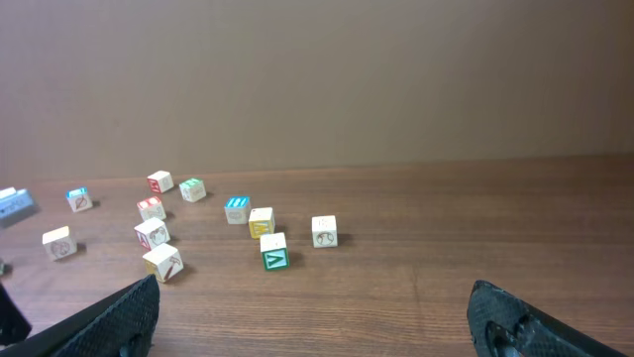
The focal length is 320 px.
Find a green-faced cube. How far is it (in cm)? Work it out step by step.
Pixel: (273, 251)
Edges: (271, 234), (277, 268)
Size in pixels = sqrt((277 - 271)^2 + (268 - 234)^2) = 35 px
Actual size: about 4.0 cm
Depth = focal length * actual size / size in pixels = 320 * 4.0 / 35 = 36.6 cm
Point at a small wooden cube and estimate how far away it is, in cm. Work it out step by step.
Pixel: (163, 262)
Edges: (147, 272), (179, 253)
Size in pixels = sqrt((179 - 147)^2 + (272 - 253)^2) = 37 px
Actual size: about 4.1 cm
Depth = focal length * actual size / size in pixels = 320 * 4.1 / 37 = 35.5 cm
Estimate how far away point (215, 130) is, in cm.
62.0
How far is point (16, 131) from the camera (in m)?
0.66
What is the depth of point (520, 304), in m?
0.07
